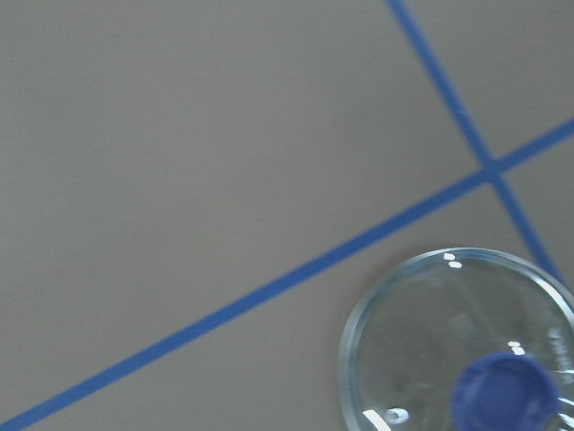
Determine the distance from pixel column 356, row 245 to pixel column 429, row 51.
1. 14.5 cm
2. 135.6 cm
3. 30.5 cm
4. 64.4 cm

1

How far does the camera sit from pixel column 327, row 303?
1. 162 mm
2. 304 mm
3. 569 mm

2

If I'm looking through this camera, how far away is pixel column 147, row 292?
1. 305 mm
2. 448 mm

1

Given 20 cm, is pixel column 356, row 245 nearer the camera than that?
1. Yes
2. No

2

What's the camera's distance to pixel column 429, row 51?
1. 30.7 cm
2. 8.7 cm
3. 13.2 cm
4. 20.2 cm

1

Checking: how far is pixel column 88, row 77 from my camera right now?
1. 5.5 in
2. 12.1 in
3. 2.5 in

2

